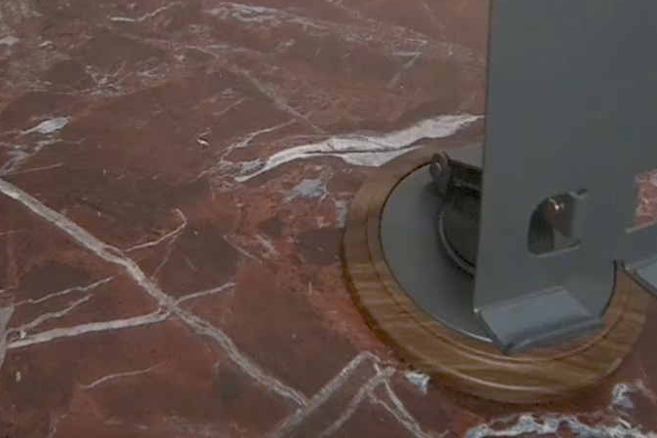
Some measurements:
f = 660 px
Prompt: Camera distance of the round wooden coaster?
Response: Approx. 18.7cm

